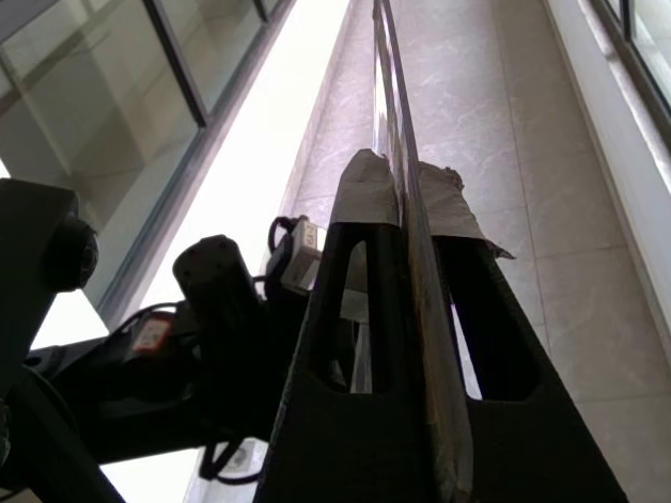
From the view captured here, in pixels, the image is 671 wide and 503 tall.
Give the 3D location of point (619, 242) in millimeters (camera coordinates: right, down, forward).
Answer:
(907, -29, 2193)

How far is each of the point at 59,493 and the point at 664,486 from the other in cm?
162.2

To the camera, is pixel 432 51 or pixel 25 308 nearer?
pixel 25 308

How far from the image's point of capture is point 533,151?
8.929 feet

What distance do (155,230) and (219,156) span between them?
42.8cm

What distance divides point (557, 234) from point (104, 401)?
2.001 meters

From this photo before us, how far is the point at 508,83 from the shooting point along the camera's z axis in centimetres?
322.7

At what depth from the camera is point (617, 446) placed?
167.5 cm

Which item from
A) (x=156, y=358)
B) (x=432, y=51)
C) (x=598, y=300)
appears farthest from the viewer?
(x=432, y=51)

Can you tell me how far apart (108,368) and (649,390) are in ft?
5.131

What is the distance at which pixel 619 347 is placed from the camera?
6.244 feet

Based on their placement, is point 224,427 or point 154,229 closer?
point 224,427

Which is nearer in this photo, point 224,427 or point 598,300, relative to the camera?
point 224,427

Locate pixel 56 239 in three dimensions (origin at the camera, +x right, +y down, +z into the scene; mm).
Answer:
(-73, -3, 181)

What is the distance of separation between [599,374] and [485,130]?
137.0 cm

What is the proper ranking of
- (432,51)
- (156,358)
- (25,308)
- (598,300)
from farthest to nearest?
1. (432,51)
2. (598,300)
3. (156,358)
4. (25,308)

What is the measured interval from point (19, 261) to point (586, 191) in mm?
2489

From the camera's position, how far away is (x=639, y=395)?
1.767 metres

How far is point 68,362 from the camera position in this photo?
0.590m

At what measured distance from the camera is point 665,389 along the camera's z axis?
1.752m

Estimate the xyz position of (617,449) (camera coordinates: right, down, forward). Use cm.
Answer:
(67.6, 47.1, 167.0)

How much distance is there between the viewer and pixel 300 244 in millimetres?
517

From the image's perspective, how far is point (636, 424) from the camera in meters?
1.707
